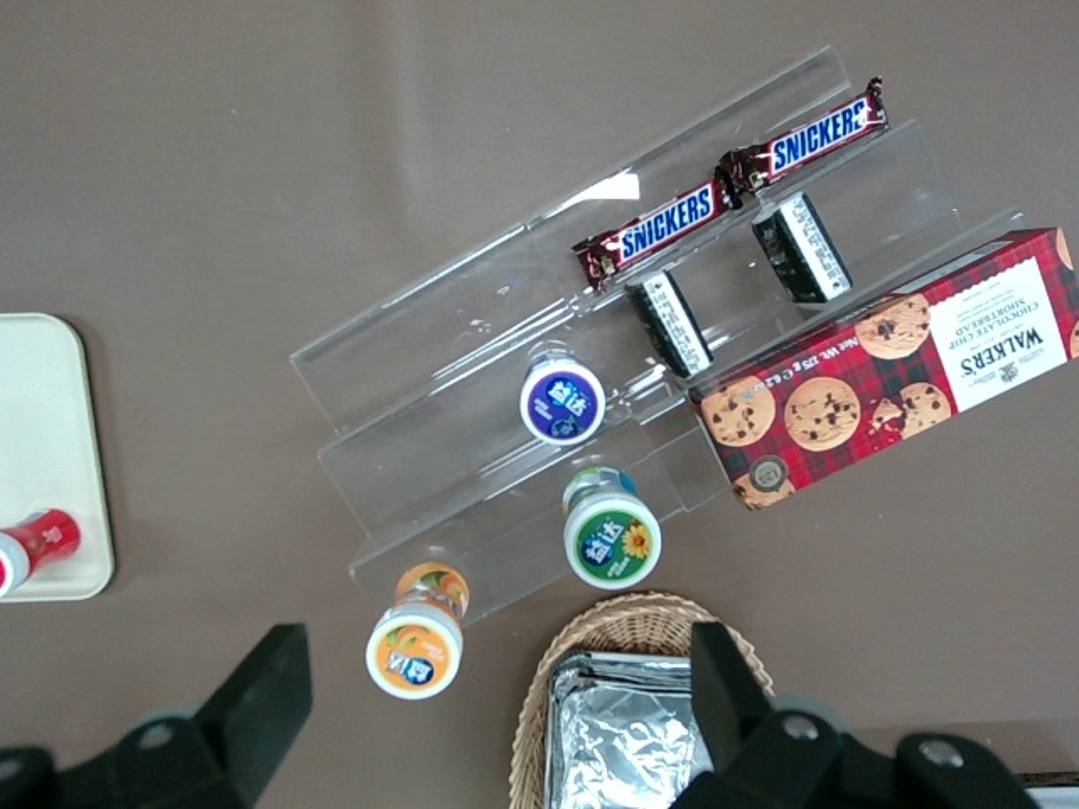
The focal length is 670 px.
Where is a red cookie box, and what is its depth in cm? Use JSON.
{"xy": [980, 324], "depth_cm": 40.1}
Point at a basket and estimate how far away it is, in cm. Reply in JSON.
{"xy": [643, 622], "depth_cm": 60.5}
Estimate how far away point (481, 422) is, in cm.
58.2
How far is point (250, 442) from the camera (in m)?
0.586
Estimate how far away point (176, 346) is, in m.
0.569
